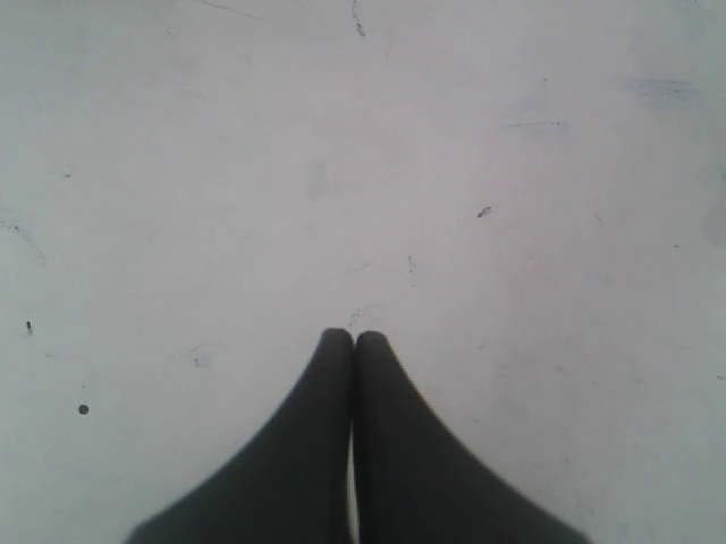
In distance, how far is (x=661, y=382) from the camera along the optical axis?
0.887ft

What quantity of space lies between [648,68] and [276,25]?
182 mm

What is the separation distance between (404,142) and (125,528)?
217 mm

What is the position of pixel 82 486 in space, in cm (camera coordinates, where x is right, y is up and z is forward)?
(-12.5, -10.7, 25.2)

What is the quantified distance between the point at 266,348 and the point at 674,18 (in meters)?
0.256

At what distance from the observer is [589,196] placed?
0.272 meters

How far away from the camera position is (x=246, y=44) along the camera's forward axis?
265mm

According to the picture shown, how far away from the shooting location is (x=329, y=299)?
0.861 ft

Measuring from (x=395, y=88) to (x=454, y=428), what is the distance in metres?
0.164

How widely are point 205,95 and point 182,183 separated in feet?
0.139

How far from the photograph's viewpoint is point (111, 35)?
0.858 feet

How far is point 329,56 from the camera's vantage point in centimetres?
26.7

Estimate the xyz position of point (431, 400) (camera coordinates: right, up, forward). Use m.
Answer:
(0.033, -0.072, 0.263)

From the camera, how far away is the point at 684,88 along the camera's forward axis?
10.93 inches

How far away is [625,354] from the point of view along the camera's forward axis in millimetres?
270

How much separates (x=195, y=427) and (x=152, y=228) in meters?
0.093

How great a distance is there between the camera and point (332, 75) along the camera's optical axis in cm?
26.7

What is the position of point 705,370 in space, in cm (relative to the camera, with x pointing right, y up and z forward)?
(16.5, -5.9, 27.2)
